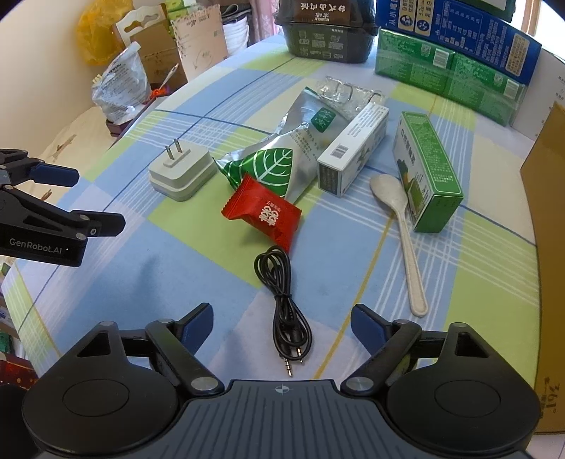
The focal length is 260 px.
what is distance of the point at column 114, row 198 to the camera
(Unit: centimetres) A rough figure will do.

Approx. 28 cm

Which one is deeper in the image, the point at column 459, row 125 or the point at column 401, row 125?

The point at column 459, row 125

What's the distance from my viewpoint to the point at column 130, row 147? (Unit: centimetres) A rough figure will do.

Approx. 33 cm

